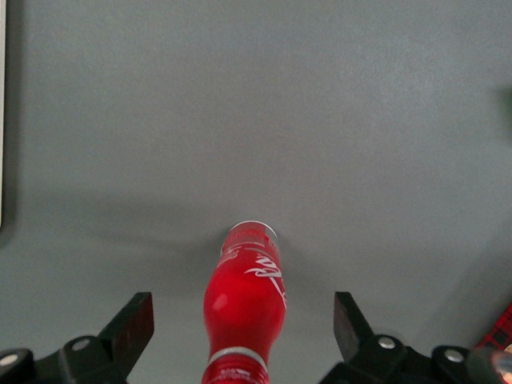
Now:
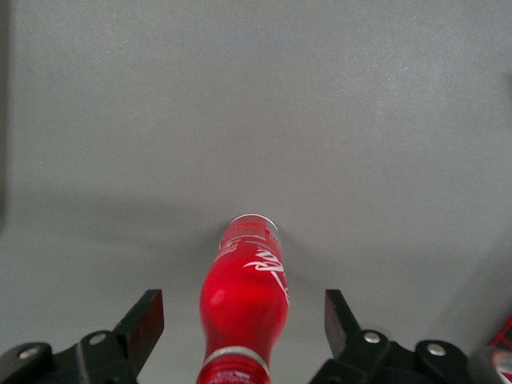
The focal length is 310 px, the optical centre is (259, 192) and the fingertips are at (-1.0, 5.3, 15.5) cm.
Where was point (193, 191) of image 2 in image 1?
[195, 198]
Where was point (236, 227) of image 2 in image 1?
[237, 234]
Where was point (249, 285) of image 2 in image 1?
[249, 290]
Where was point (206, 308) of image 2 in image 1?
[209, 311]
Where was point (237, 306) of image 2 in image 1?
[238, 310]
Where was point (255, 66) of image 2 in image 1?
[255, 80]
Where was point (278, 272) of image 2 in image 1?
[276, 278]
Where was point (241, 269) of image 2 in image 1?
[242, 275]
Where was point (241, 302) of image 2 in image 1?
[242, 306]
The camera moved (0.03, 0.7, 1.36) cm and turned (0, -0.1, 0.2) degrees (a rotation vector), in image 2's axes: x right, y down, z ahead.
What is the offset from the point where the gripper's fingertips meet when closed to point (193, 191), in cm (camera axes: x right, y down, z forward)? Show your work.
Same point in image 1: (195, 198)
Lens distortion: small
Without the rotation = (195, 198) rotated by (0, 0.1, -0.2) degrees = (196, 198)
Disparity in y = 198 - 191 = 7 px, too small to triangulate
Estimated depth ≈ 27.9 cm
Right of the camera = (x - centre x) · depth / focal length = (193 - 259) · 27.9 / 310 = -5.9 cm
Down from the camera = (y - centre y) · depth / focal length = (191 - 192) · 27.9 / 310 = -0.1 cm
From the fingertips = (right, down, depth) - fingertips = (-5.9, -0.1, 27.9) - (-1.0, 5.3, 15.5) = (-4.9, -5.4, 12.4) cm
Between the fingers? no
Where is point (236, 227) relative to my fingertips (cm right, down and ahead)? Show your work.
Same point in image 1: (237, 234)
Lens distortion: small
Without the rotation = (237, 234) rotated by (0, 0.1, -0.2) degrees = (238, 234)
Disparity in y = 234 - 227 = 7 px, too small to triangulate
Estimated depth ≈ 25.6 cm
Right of the camera = (x - centre x) · depth / focal length = (236 - 259) · 25.6 / 310 = -1.9 cm
Down from the camera = (y - centre y) · depth / focal length = (227 - 192) · 25.6 / 310 = 2.9 cm
From the fingertips = (right, down, depth) - fingertips = (-1.9, 2.9, 25.6) - (-1.0, 5.3, 15.5) = (-0.9, -2.4, 10.1) cm
Between the fingers? no
